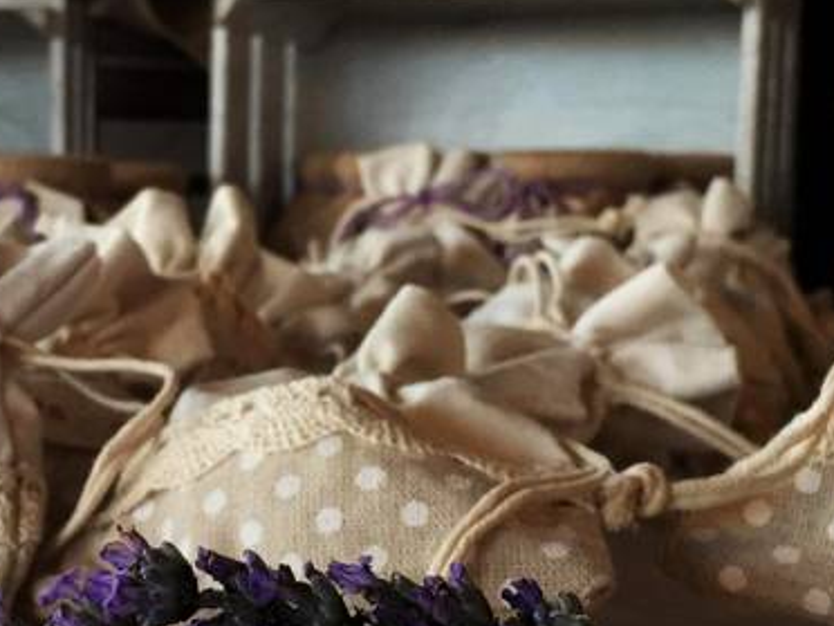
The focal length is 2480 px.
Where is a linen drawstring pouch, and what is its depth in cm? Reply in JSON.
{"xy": [380, 463], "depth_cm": 46.9}
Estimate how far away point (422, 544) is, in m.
0.462
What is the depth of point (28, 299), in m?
0.513
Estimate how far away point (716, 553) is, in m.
0.481
